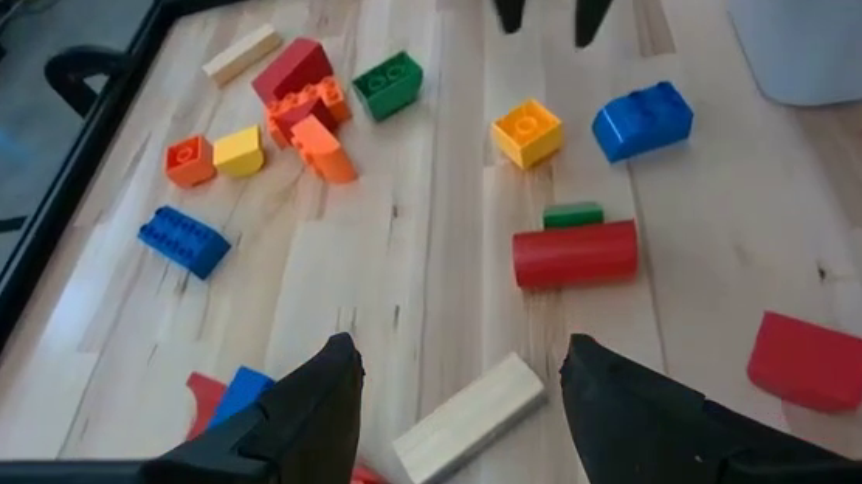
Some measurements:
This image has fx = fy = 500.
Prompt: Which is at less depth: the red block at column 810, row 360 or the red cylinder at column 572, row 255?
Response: Of the red cylinder at column 572, row 255 and the red block at column 810, row 360, the one nearer the lens is the red block.

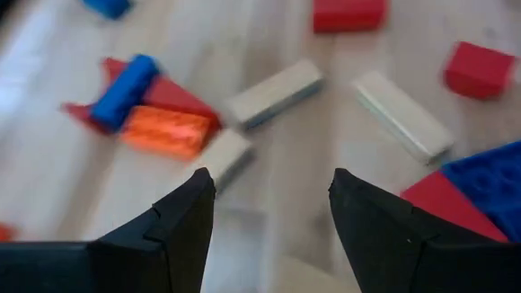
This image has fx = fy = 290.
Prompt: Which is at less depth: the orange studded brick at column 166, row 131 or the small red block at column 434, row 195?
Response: Of the small red block at column 434, row 195 and the orange studded brick at column 166, row 131, the one nearer the lens is the small red block.

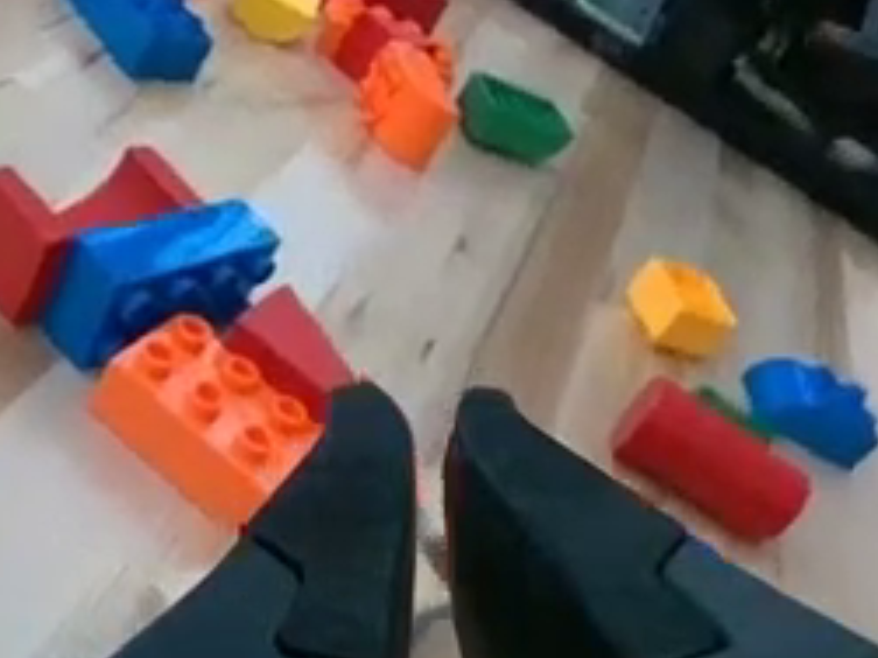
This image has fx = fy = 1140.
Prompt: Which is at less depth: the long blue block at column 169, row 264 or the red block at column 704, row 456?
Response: Of the red block at column 704, row 456 and the long blue block at column 169, row 264, the one nearer the lens is the long blue block.

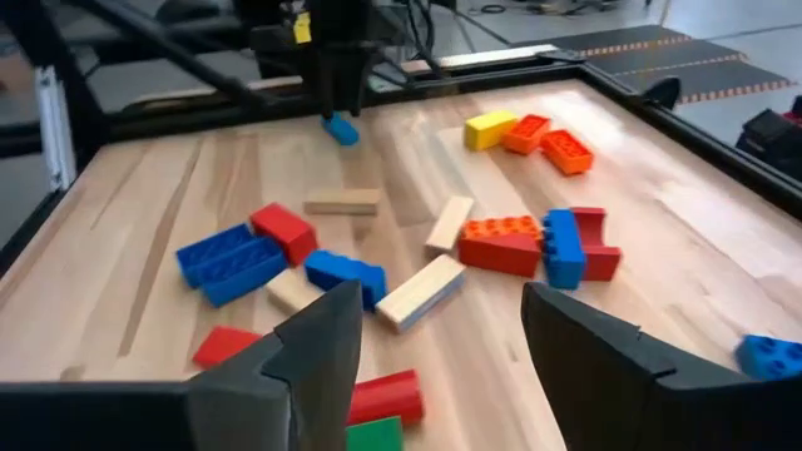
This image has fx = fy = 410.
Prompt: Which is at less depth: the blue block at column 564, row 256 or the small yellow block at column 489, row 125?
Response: Of the small yellow block at column 489, row 125 and the blue block at column 564, row 256, the one nearer the lens is the blue block.

